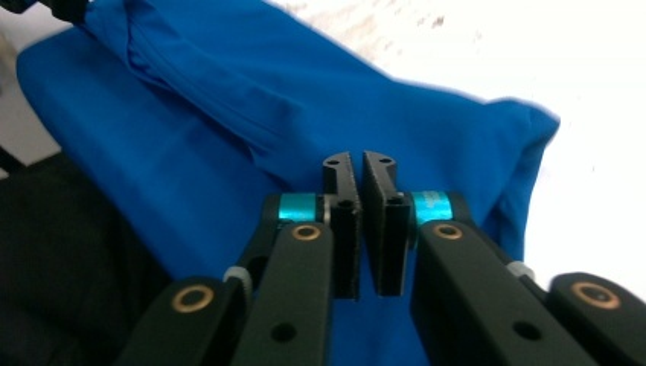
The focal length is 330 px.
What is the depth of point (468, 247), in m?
0.066
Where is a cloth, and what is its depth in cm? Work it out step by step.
Location: (198, 99)
Edges: (55, 138), (549, 138)
Size in the image = 549 - 55 = 494 px
Actual size ~ 27.5 cm
Distance from the camera = focal length * actual size / size in the image = 330 * 27.5 / 494 = 18.4 cm
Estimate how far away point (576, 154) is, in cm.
18.2
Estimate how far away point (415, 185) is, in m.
0.157
